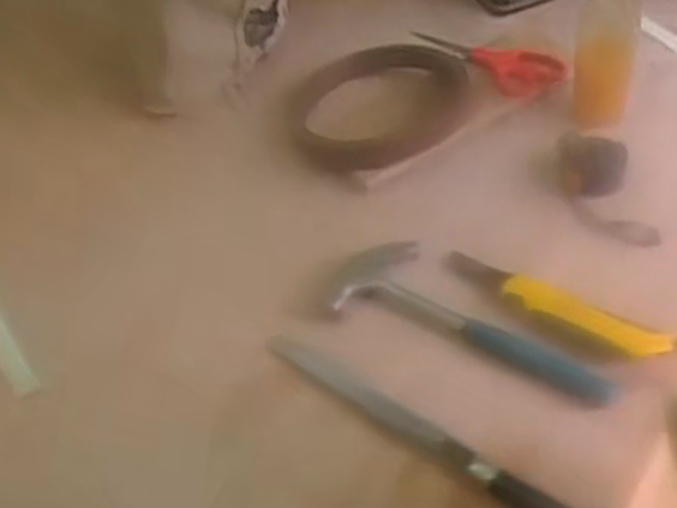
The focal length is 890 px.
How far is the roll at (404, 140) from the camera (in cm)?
91.8
